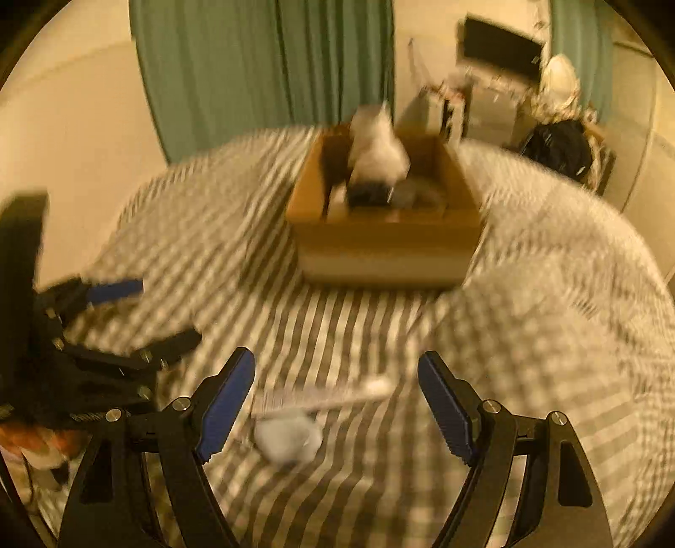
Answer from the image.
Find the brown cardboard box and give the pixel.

(384, 245)

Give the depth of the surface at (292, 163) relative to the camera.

Around 449 millimeters

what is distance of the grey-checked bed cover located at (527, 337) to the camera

Around 149 millimeters

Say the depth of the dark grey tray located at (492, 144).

I don't see the dark grey tray anywhere in the frame.

